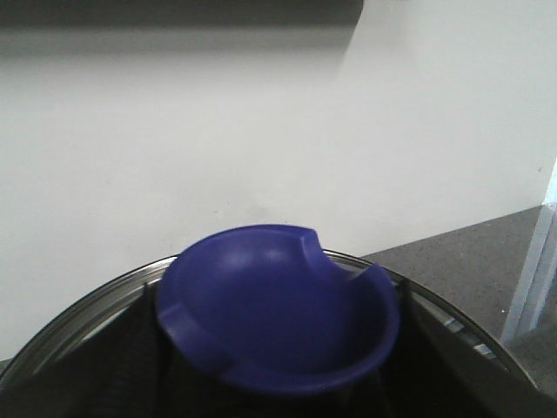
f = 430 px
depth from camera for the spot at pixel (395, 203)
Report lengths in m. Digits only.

0.524

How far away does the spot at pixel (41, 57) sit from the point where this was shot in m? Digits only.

0.309

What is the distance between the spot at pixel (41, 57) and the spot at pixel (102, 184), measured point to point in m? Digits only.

0.104

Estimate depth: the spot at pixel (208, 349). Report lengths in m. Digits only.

0.090

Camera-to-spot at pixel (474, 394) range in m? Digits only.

0.067

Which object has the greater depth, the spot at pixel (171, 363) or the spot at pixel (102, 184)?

spot at pixel (102, 184)

